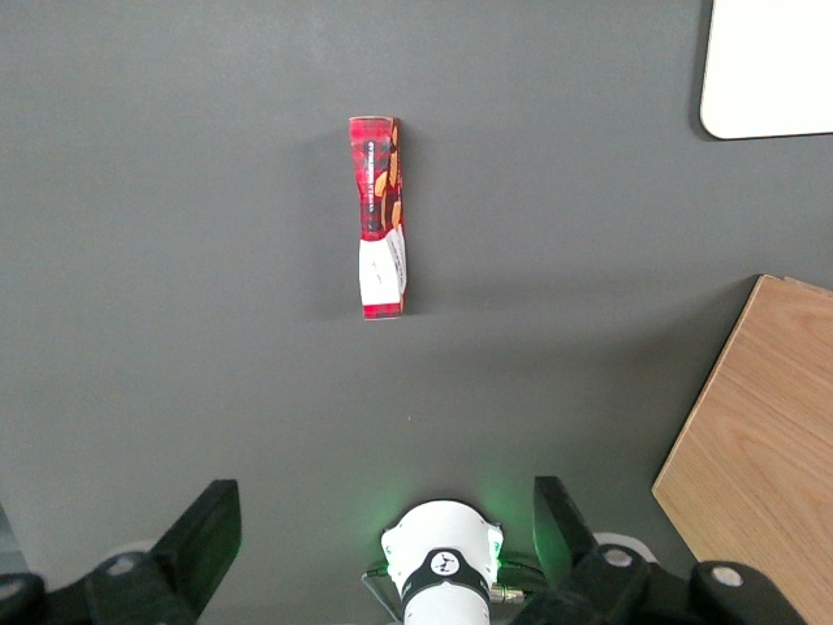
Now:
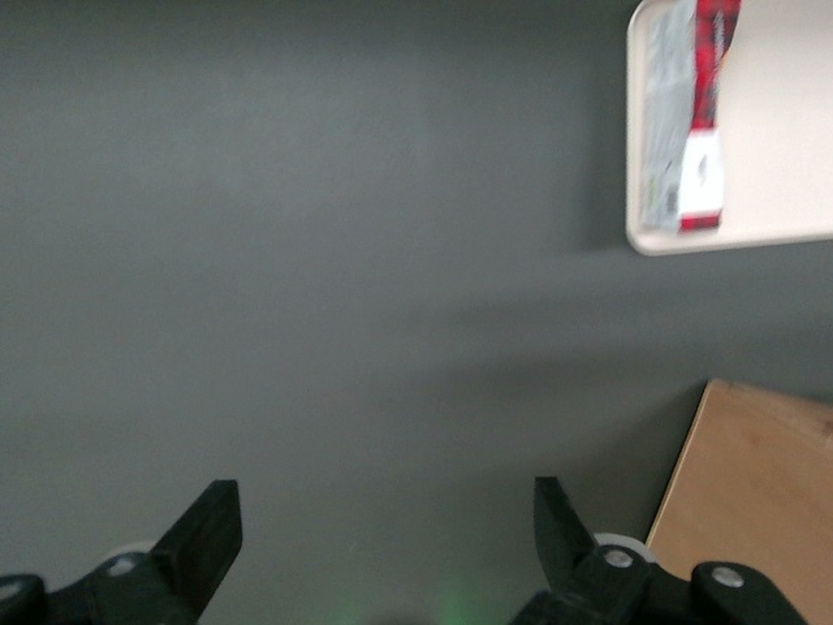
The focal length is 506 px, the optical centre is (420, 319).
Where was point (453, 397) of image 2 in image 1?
[515, 278]
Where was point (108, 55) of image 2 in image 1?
out of view
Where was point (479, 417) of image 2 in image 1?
[538, 299]
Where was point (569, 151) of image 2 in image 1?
[651, 31]
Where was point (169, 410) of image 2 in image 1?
[247, 279]
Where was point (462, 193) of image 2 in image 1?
[542, 71]
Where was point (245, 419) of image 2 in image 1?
[317, 291]
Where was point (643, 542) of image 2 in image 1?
[680, 428]
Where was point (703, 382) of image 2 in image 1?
[755, 276]
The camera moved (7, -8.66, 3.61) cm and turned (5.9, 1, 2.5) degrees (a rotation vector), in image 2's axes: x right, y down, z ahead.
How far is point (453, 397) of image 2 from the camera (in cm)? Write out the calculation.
In image 1: (515, 278)
Lens distortion: small
With the camera's turn undone = (515, 278) rotated by (-5.9, -1, -2.5) degrees = (505, 326)
Shift in y = 326 − 397 = -71 px
Pixels from centre = 326 − 319 = 7 px
Depth = (focal length × move down − pixels from centre × move ahead) / shift = (506 × (-8.66) − 7 × 3.61) / (-71) = (-4381.96 − 25.27) / (-71) = -4407.23 / (-71) = 62.1 cm
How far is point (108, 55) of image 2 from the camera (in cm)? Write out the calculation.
In image 1: out of view, so can't triangulate
Depth ≈ 51.6 cm
